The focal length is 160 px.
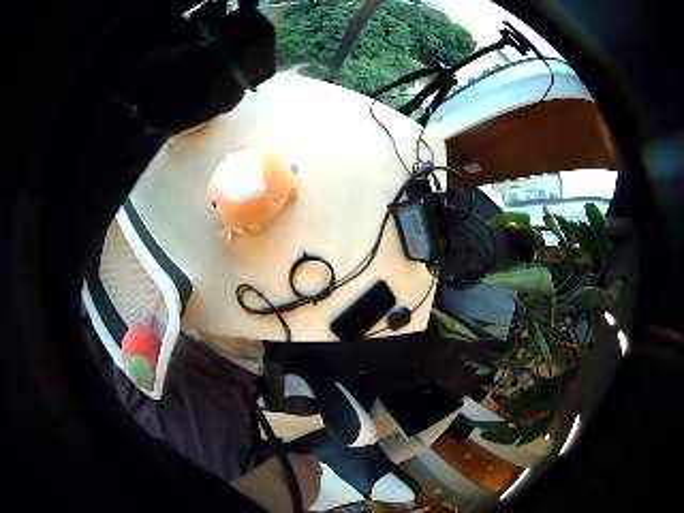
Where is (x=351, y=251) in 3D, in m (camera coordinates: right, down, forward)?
(0.008, 0.007, 0.294)

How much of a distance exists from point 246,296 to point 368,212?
0.267 metres

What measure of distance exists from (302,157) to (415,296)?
373mm

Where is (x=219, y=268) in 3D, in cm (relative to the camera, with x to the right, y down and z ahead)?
(-21.6, 3.6, 22.5)

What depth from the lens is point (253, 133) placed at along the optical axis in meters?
0.230

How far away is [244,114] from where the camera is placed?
0.726ft

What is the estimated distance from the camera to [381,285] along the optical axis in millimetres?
314

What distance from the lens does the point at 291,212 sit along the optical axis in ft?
0.858

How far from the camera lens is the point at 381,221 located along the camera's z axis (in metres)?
0.310

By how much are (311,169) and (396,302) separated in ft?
1.031

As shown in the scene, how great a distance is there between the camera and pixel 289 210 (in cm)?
26.1

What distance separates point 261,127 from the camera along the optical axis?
234 millimetres

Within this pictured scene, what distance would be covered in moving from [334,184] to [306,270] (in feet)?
0.527

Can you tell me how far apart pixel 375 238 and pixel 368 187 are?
10.1 cm

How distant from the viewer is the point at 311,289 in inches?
10.93

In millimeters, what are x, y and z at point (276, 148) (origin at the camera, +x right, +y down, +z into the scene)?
(-126, -177, 245)

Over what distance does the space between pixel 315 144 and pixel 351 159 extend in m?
0.075

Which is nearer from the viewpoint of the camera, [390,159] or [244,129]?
[244,129]

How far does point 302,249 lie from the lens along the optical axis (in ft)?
0.877
